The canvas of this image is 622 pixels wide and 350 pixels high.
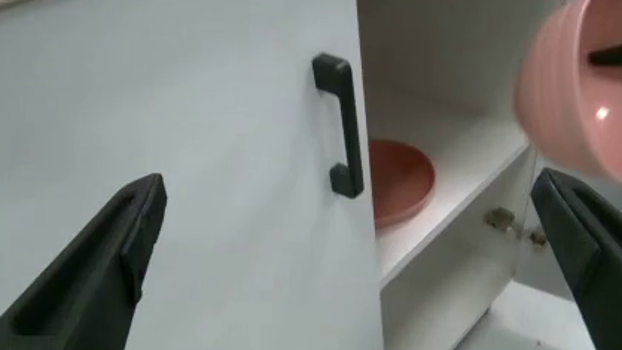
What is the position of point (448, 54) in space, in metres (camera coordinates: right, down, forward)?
(0.201, -0.174, 0.725)

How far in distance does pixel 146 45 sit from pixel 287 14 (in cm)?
8.8

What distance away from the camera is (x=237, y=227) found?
29.1 cm

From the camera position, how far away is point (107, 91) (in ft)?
0.682

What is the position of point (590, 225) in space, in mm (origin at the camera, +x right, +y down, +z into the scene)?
(63, 12, 108)

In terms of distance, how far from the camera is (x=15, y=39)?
0.180 metres

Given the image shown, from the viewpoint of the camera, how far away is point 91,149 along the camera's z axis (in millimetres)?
210

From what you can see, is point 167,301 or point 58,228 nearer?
point 58,228

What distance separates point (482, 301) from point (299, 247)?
0.566m

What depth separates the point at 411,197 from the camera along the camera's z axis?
0.580 meters

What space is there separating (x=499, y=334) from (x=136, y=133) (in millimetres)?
844

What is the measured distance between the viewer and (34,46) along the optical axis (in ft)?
0.608

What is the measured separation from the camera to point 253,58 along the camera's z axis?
0.263m

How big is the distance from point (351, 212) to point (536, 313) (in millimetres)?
691

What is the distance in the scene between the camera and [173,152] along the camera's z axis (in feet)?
0.791

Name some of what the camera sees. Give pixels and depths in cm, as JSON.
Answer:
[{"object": "red plate", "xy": [398, 180], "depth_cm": 60.5}, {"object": "pink bowl", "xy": [595, 85], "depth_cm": 42.4}]

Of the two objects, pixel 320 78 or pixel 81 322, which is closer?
pixel 81 322

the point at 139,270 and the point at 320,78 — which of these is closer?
the point at 139,270
